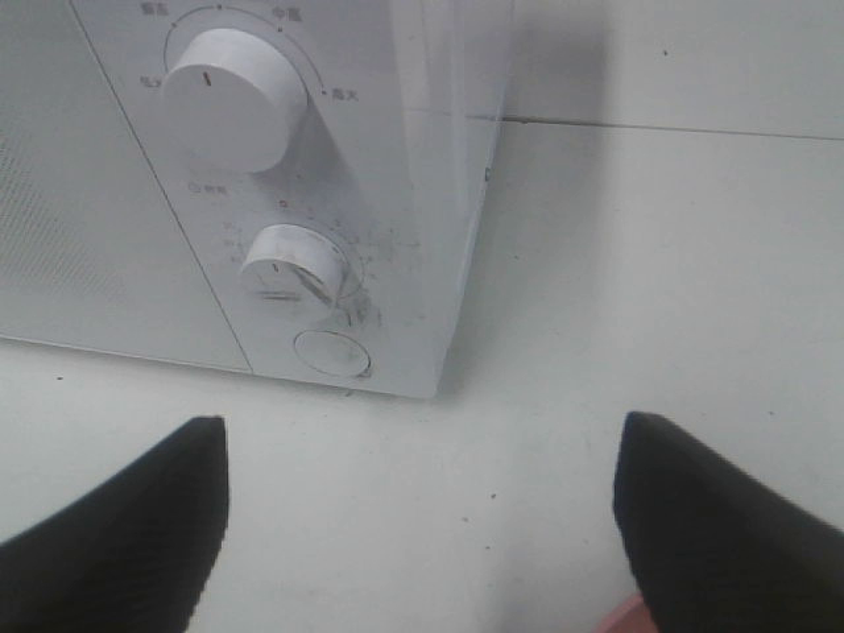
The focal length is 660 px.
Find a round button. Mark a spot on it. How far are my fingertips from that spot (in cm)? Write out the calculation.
Where the fingertips would meet: pixel (422, 462), depth ≈ 12.0 cm
Round button: pixel (330, 352), depth ≈ 29.4 cm
Ahead = object depth - fingertip depth = 29.4 - 12.0 = 17.4 cm
Right of the fingertips ≈ -4.1 cm
Down from the fingertips ≈ -0.4 cm
Distance = √(ahead² + right² + down²) = √(17.4² + (-4.1)² + (-0.4)²) = 17.9 cm
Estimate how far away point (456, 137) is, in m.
0.278
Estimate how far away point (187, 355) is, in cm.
32.5
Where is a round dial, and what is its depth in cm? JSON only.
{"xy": [232, 92], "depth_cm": 17.5}
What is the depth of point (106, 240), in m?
0.268
